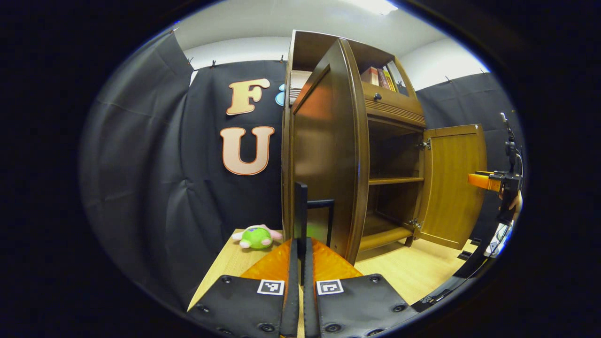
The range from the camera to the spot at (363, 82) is 39.7 cm.
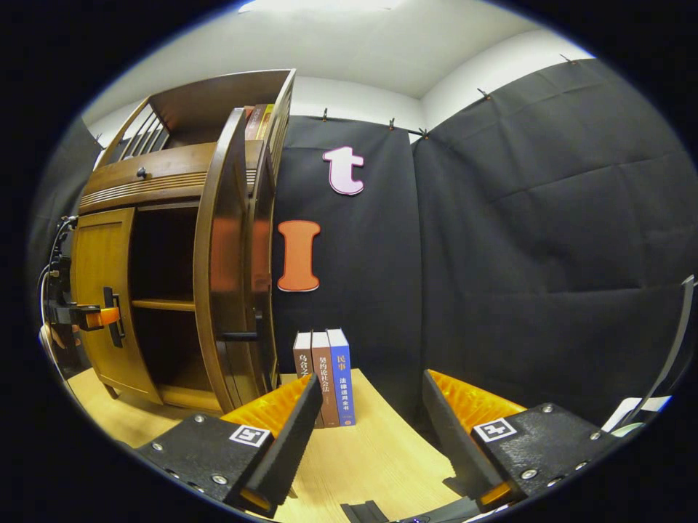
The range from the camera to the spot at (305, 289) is 76.8 cm.
